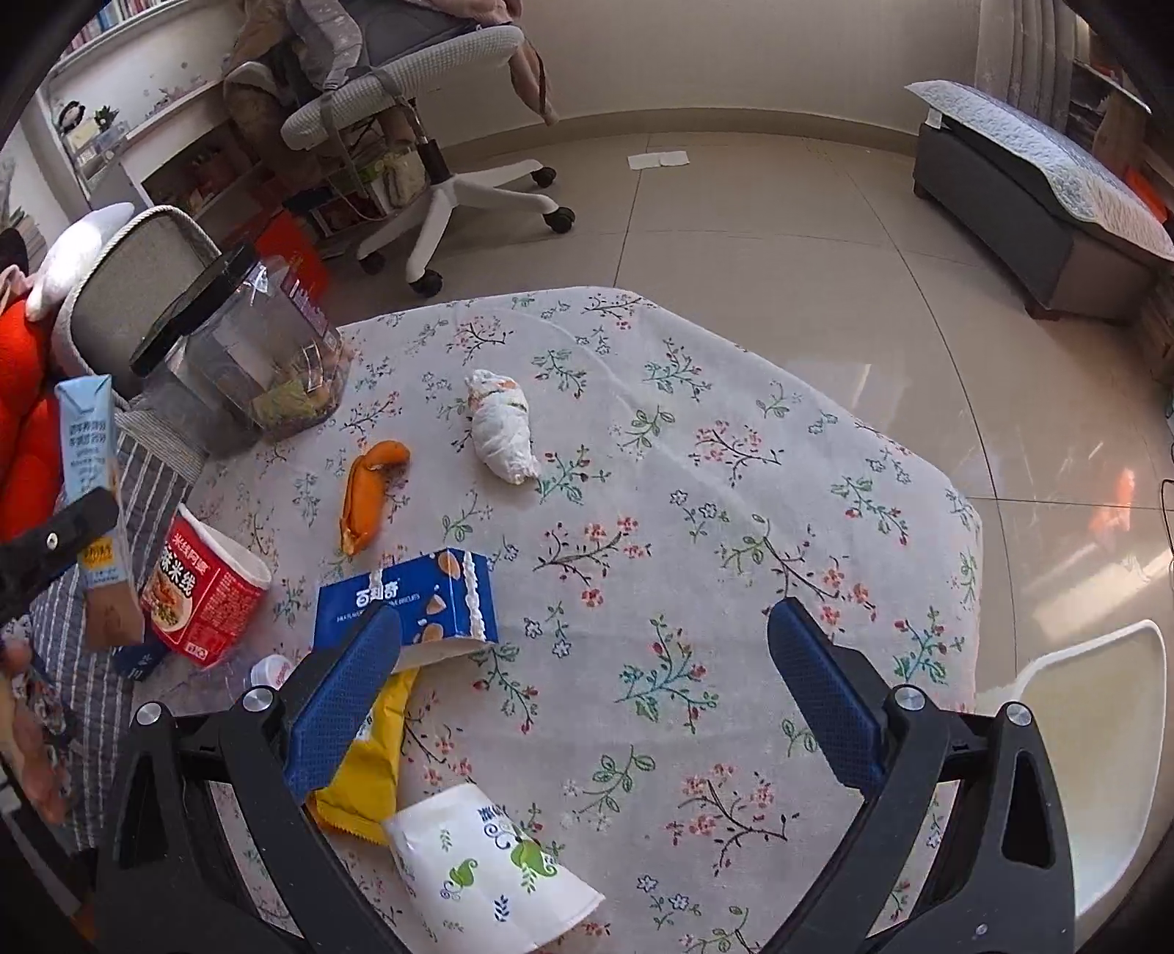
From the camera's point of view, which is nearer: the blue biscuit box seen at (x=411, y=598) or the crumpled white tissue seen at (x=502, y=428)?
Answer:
The blue biscuit box.
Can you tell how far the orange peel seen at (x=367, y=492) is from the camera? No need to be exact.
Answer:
26 centimeters.
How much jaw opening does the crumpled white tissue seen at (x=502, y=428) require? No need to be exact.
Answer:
4 centimeters.
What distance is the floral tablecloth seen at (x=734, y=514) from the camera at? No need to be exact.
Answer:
23 centimeters.
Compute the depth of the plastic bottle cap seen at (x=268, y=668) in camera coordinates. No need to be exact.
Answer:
19 centimeters.
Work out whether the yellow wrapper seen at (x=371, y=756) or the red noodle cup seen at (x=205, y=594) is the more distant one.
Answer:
The red noodle cup.
